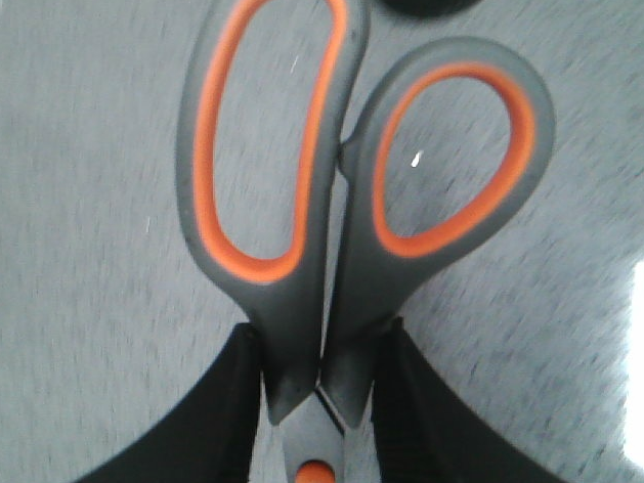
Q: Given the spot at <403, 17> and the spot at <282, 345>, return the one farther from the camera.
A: Probably the spot at <403, 17>.
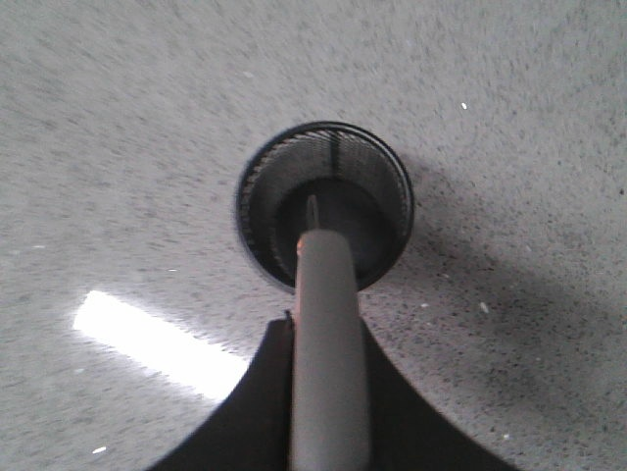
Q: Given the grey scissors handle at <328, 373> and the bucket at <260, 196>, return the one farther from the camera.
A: Probably the bucket.
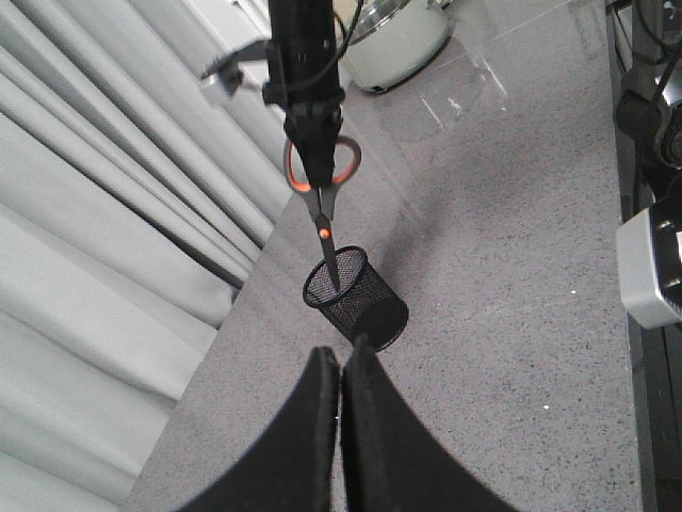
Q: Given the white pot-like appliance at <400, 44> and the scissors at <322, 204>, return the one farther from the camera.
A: Probably the white pot-like appliance.
